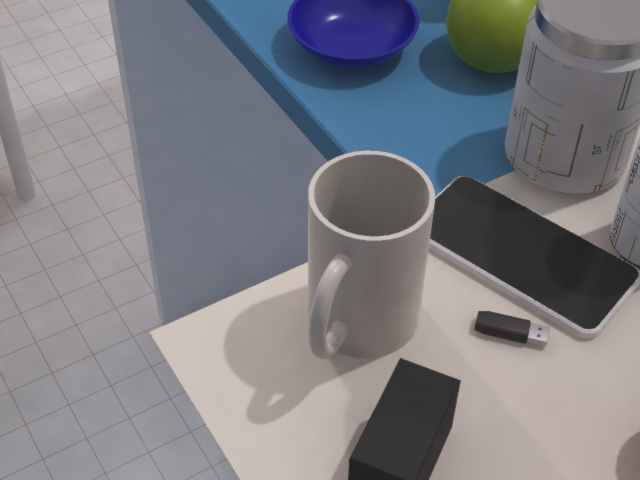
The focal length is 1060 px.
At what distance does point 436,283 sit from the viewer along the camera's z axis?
673 millimetres

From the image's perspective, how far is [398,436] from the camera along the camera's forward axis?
0.542m

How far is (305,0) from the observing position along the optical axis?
84.1cm

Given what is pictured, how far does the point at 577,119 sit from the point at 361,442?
267 mm

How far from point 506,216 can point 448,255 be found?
0.052 meters

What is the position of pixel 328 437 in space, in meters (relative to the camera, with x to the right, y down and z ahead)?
(0.005, 0.111, 0.596)

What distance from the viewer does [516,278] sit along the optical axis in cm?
66.6

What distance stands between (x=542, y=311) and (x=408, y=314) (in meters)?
0.093

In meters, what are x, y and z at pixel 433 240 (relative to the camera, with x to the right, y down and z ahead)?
(0.074, 0.000, 0.687)

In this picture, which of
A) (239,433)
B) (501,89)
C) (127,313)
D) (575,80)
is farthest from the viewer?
(127,313)

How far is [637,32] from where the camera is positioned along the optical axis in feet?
2.096

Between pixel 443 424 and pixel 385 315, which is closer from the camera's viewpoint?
pixel 443 424

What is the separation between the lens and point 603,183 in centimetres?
72.0

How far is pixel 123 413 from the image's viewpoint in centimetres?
138.3

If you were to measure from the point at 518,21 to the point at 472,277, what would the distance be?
0.207 m

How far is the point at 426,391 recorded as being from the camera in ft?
1.838

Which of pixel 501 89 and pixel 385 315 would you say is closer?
pixel 385 315
